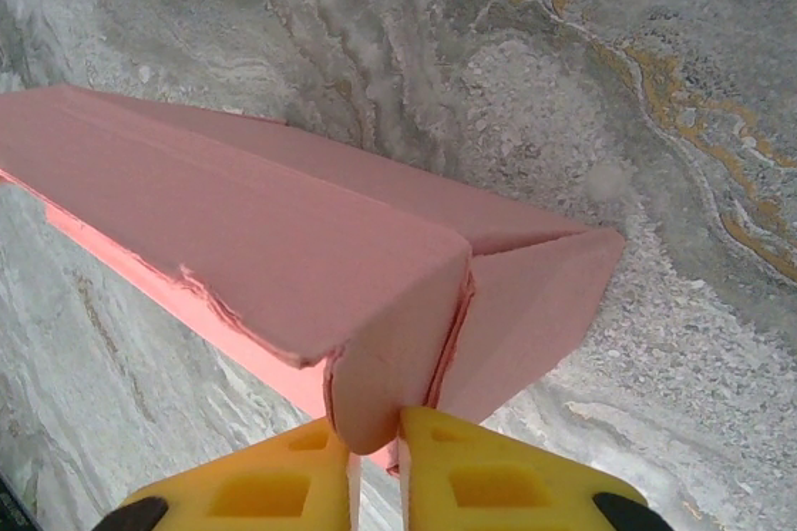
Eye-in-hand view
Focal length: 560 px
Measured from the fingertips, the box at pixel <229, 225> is 45 mm away.
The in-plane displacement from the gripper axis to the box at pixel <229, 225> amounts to 26 mm to the left and 30 mm up.
